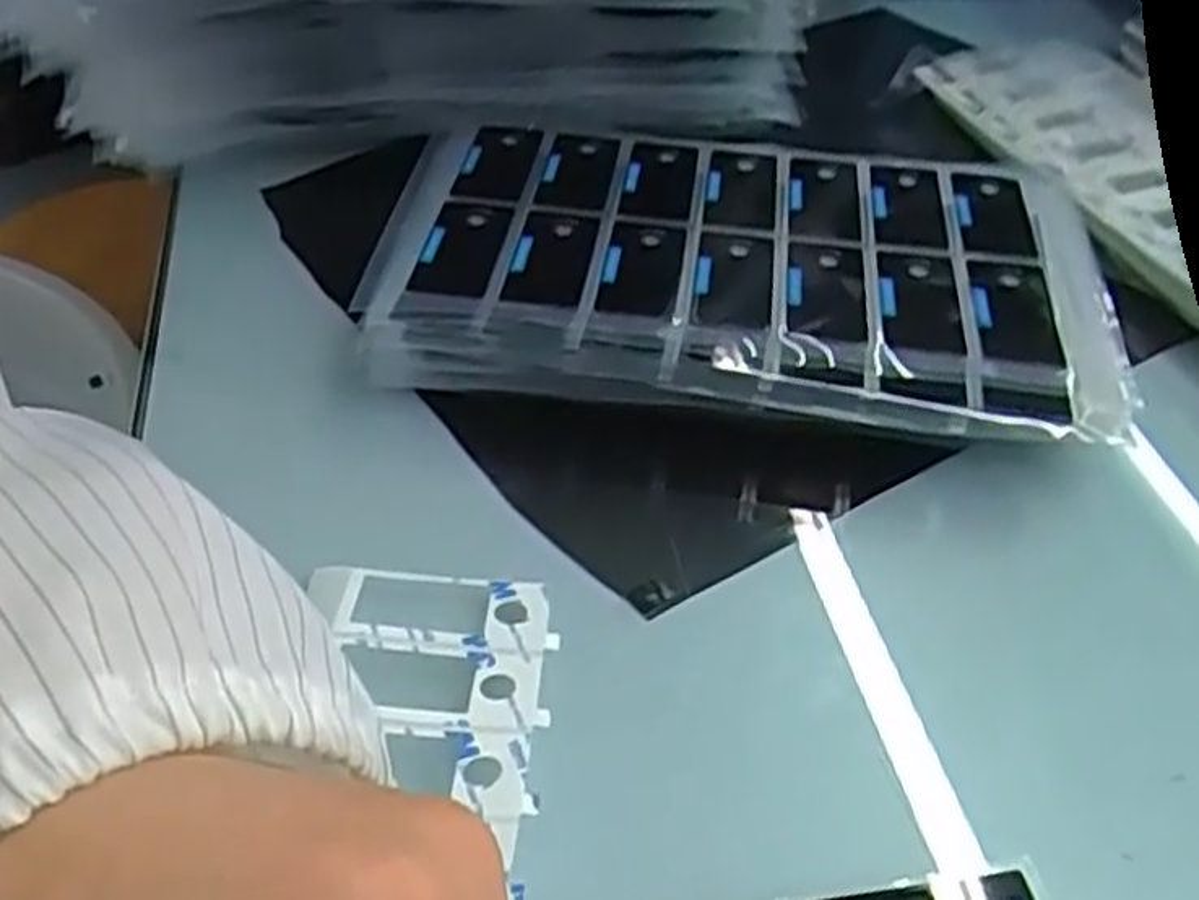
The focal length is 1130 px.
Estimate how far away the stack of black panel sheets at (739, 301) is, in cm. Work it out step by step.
Opposite edges: (369, 260), (1119, 327)
True size ≈ 27.9 cm
Size in the image = √((1119 − 369)² + (327 − 260)²) = 753 px
Depth = focal length × true size ÷ size in the image = 1130 × 27.9 ÷ 753 = 41.9 cm
